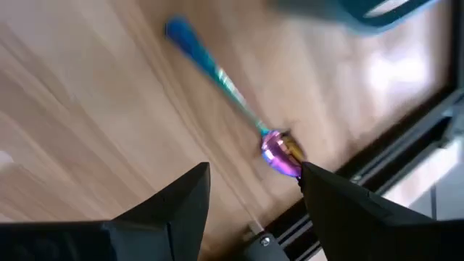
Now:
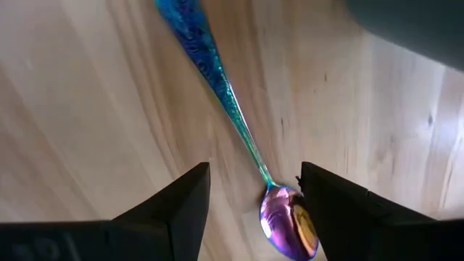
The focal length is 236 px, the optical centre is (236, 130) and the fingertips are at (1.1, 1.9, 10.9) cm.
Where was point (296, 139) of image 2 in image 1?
[272, 96]
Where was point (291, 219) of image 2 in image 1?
[285, 147]
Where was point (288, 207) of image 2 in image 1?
[281, 141]
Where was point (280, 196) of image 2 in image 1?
[273, 136]
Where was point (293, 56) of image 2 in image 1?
[253, 43]
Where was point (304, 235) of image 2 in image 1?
[295, 152]
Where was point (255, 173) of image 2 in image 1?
[253, 128]
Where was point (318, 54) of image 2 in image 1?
[266, 39]
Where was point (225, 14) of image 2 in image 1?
[207, 29]
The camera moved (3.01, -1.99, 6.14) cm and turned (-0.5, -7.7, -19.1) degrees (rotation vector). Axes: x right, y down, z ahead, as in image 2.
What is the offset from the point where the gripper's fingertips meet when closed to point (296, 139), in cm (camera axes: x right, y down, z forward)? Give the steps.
Match in image 1: (272, 96)
Lens distortion: small
With the camera's turn undone = (272, 96) rotated by (0.5, 7.7, 19.1) degrees = (315, 112)
Shift in y = 112 - 139 = -27 px
Pixels from centre = 112 - 130 = -18 px
Depth = (focal length * move down - pixels from centre * move ahead) / shift = (236 * (-1.99) - (-18) * 6.14) / (-27) = (-469.64 - (-110.52)) / (-27) = -359.12 / (-27) = 13.3 cm
Right of the camera = (x - centre x) * depth / focal length = (296 - 236) * 13.3 / 236 = 3.4 cm
Down from the camera = (y - centre y) * depth / focal length = (139 - 130) * 13.3 / 236 = 0.5 cm
Offset = (right, down, depth) - fingertips = (3.4, 0.5, 13.3) - (1.1, 1.9, 10.9) = (2.3, -1.4, 2.4) cm
Is that point where the fingertips would close? no
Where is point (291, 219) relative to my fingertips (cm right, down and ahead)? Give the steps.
Match in image 1: (285, 147)
Lens distortion: small
With the camera's turn undone = (285, 147) rotated by (0.5, 7.7, 19.1) degrees = (310, 167)
Shift in y = 167 - 219 = -52 px
Pixels from centre = 167 - 130 = 37 px
Depth = (focal length * move down - pixels from centre * move ahead) / shift = (236 * (-1.99) - 37 * 6.14) / (-52) = (-469.64 - 227.18) / (-52) = -696.82 / (-52) = 13.4 cm
Right of the camera = (x - centre x) * depth / focal length = (291 - 236) * 13.4 / 236 = 3.1 cm
Down from the camera = (y - centre y) * depth / focal length = (219 - 130) * 13.4 / 236 = 5.1 cm
Offset = (right, down, depth) - fingertips = (3.1, 5.1, 13.4) - (1.1, 1.9, 10.9) = (2.0, 3.2, 2.5) cm
Is that point where the fingertips would close? no
